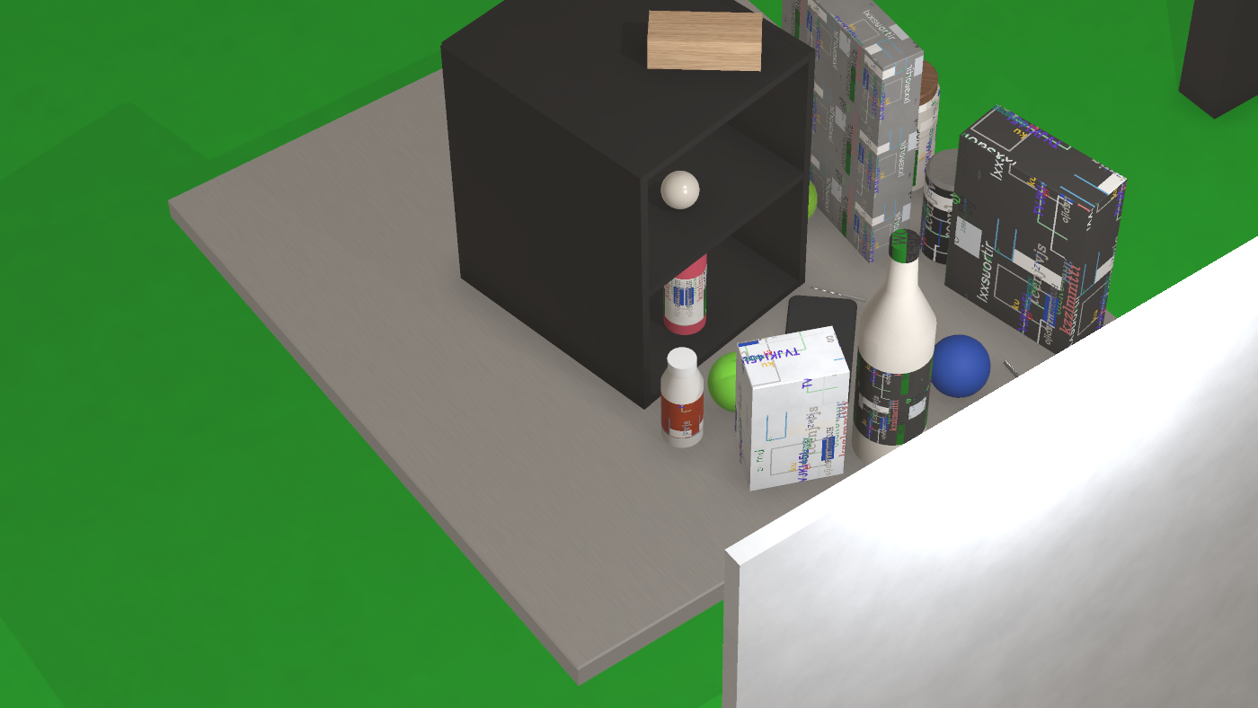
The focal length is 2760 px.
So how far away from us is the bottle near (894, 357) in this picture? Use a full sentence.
From where the picture was taken, the bottle near (894, 357) is about 8.9 feet away.

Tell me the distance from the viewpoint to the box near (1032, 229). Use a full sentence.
In this image, the depth of the box near (1032, 229) is roughly 9.4 feet.

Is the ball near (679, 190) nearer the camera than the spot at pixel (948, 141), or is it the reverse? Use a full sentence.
Depth-wise, of the ball near (679, 190) and the spot at pixel (948, 141), the nearer is the ball near (679, 190).

